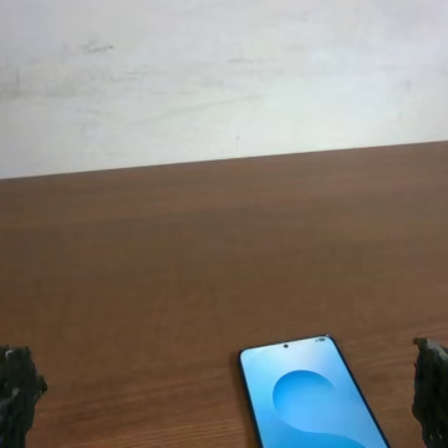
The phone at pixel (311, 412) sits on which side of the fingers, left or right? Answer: right
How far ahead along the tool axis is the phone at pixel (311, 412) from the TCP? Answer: 11.4 cm
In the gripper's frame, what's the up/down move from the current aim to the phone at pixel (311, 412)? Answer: down: 15.7 cm
